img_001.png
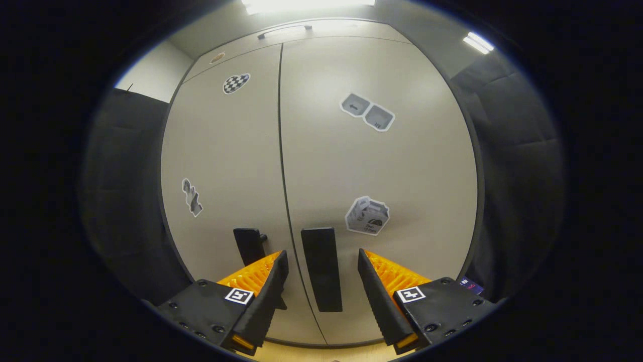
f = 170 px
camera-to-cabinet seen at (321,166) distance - 0.167 m
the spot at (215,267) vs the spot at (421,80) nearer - the spot at (421,80)
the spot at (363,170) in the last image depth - 0.164 m
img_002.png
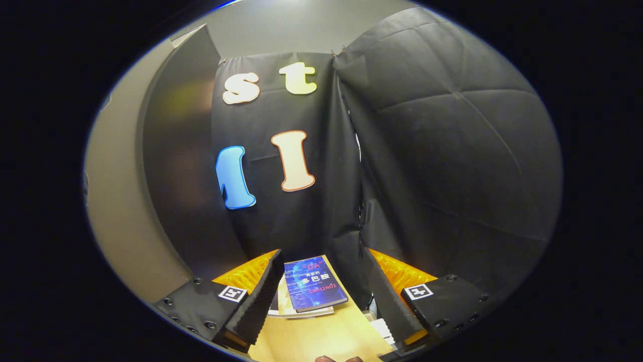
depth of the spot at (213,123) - 0.560 m
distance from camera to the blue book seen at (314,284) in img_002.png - 0.450 m
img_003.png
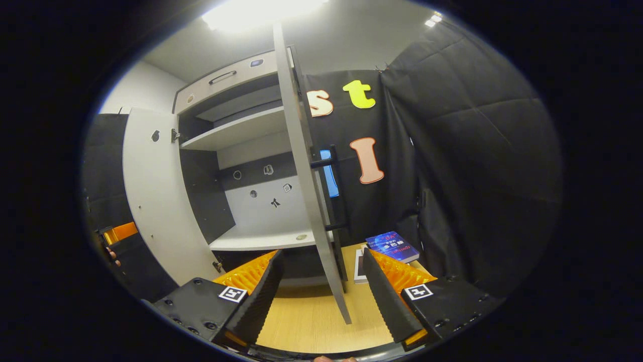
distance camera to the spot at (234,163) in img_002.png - 0.613 m
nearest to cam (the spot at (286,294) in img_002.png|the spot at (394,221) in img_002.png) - the spot at (286,294) in img_002.png
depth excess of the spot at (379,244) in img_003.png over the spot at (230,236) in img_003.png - 0.152 m
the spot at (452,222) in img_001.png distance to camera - 0.155 m
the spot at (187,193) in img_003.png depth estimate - 0.414 m
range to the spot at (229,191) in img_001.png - 0.174 m
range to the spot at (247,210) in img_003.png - 0.628 m
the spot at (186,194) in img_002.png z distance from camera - 0.251 m
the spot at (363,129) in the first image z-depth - 0.163 m
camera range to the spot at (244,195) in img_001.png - 0.173 m
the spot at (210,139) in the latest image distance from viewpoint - 0.426 m
